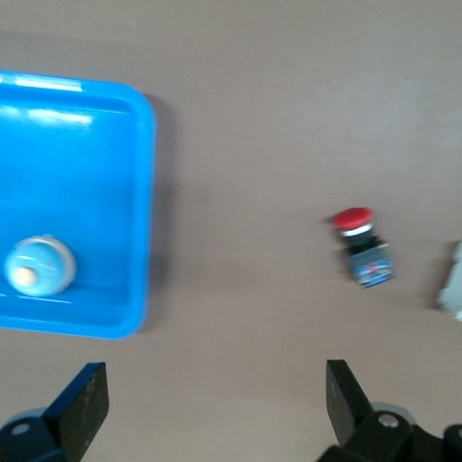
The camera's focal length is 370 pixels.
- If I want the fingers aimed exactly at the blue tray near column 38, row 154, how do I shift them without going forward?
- Left by 200 mm, up by 115 mm
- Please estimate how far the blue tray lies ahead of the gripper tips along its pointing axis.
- 243 mm
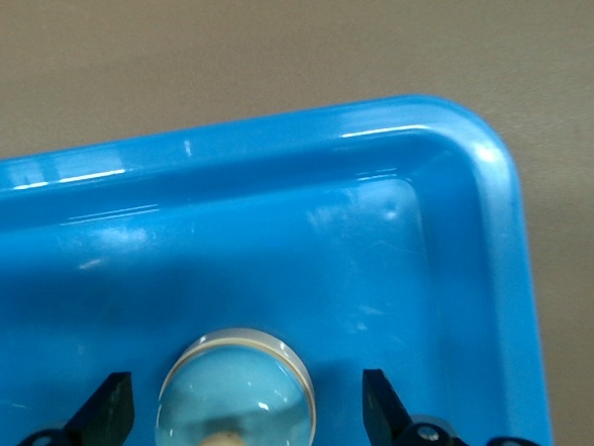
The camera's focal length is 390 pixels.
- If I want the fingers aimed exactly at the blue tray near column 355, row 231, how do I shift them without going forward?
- Right by 45 mm, up by 61 mm
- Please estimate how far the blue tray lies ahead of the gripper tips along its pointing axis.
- 7 mm
